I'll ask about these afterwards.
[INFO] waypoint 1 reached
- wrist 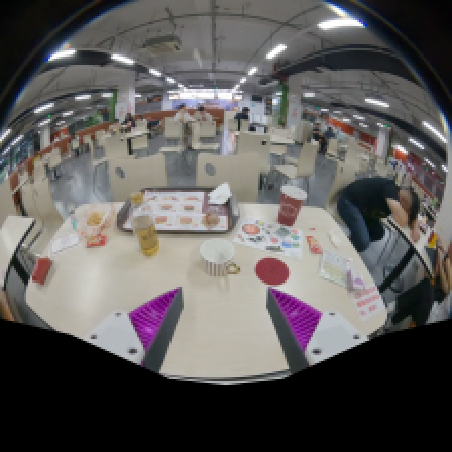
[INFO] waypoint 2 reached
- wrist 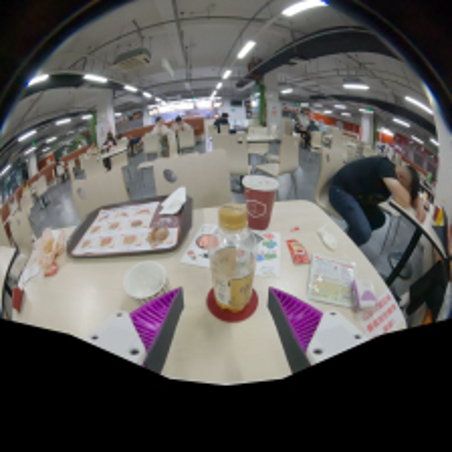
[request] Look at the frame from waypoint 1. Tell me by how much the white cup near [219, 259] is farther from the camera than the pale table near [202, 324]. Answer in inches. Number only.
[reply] 4.2
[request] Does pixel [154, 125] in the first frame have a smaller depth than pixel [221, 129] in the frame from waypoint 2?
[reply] no
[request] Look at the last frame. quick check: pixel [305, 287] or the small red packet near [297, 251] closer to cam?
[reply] pixel [305, 287]
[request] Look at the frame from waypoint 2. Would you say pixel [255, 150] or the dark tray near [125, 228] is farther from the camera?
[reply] pixel [255, 150]
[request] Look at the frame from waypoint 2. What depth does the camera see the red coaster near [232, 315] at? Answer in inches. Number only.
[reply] 10.2
